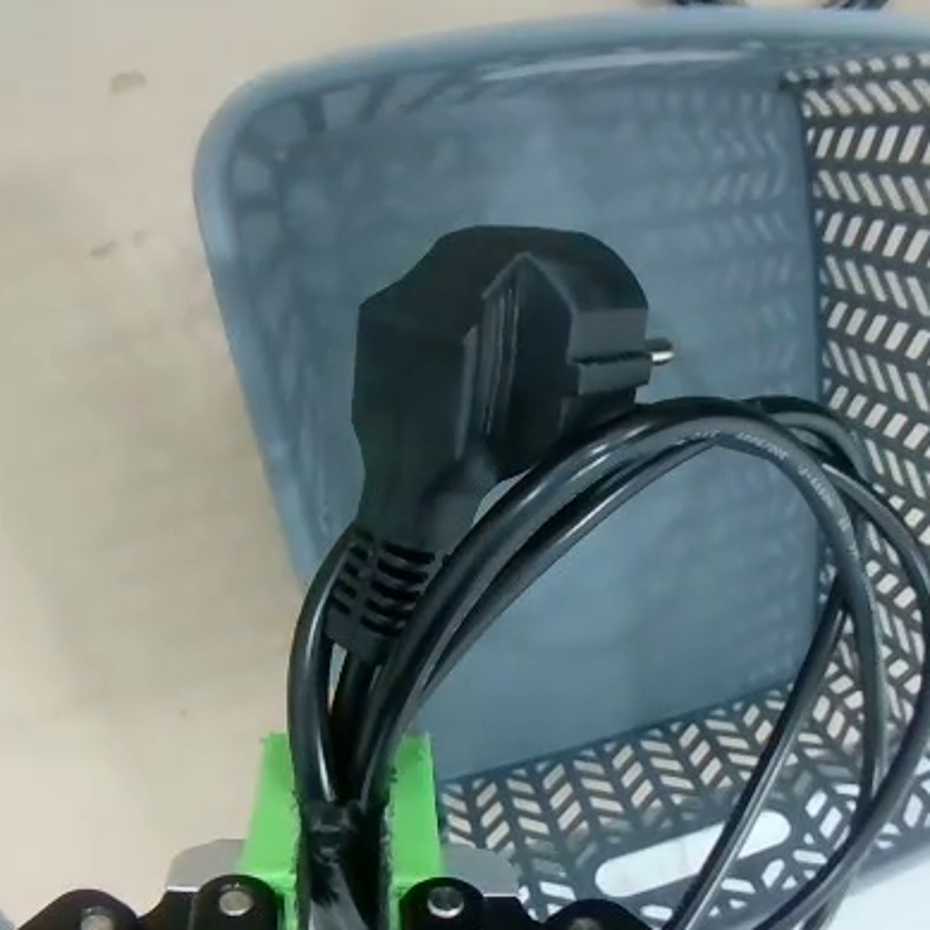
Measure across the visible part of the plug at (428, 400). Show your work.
Real span ~ 2.9 cm
Opposite edges: (357, 329), (506, 478)
Span in the image = sqrt((506 - 357)**2 + (478 - 329)**2) = 211 px
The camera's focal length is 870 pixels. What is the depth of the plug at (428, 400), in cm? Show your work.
Distance = focal length * real span / span in the image = 870 * 2.9 / 211 = 12.0 cm
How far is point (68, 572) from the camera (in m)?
0.310
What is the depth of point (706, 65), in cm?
26.3
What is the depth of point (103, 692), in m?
0.336
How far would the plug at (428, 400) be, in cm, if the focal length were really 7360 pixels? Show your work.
Distance = focal length * real span / span in the image = 7360 * 2.9 / 211 = 101.2 cm
